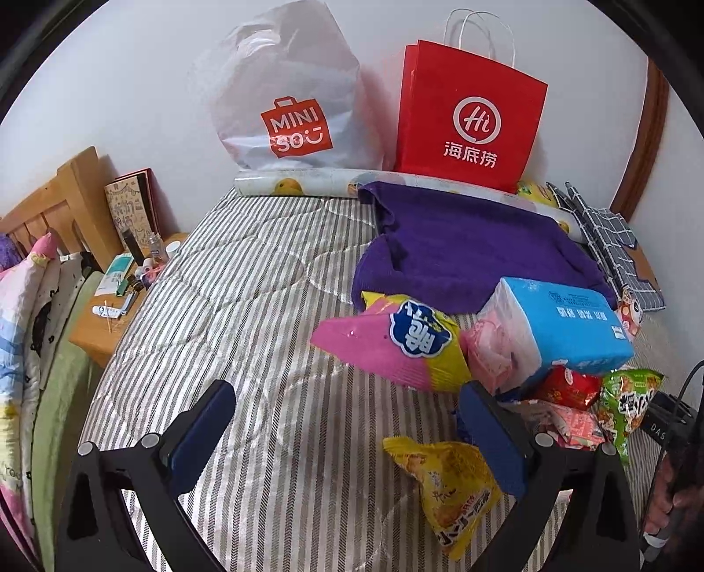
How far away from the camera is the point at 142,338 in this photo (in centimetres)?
19.7

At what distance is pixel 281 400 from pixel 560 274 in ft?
1.261

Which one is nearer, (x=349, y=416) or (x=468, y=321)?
(x=349, y=416)

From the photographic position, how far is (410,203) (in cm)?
35.8

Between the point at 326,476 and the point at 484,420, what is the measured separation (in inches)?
4.16

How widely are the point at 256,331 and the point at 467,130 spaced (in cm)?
42.4

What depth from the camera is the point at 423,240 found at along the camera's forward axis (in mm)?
320

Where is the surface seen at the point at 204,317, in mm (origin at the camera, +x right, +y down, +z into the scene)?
(-130, 11, 222)

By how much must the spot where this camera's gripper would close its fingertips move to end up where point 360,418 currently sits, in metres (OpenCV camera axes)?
(0.009, 0.040, 0.039)

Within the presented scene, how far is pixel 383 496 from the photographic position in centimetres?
13.4

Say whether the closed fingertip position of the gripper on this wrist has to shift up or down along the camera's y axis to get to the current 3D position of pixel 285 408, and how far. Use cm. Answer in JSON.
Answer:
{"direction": "down", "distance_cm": 3.5}

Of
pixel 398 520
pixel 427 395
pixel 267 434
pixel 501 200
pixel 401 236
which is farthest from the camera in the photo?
pixel 501 200

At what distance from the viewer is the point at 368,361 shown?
14.6 centimetres

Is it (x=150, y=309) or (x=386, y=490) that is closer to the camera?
(x=386, y=490)

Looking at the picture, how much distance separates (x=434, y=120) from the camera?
33.5cm

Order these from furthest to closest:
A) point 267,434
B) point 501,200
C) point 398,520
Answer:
point 501,200
point 267,434
point 398,520

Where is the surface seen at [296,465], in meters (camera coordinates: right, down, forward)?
(-0.032, 0.099, 0.145)

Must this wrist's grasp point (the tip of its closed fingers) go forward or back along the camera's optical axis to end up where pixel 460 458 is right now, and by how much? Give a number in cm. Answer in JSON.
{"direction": "back", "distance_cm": 3.0}

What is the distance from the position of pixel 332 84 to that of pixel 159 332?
361mm

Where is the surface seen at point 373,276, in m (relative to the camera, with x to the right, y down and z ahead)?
(0.021, -0.025, 0.221)

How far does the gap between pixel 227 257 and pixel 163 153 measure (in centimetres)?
45.9

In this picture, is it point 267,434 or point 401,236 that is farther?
point 401,236

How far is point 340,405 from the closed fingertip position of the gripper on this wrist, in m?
0.057

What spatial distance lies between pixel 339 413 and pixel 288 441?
3.9 cm

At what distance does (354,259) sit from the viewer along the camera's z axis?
0.287 meters

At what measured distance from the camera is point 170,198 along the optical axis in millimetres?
546

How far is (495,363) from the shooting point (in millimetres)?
161
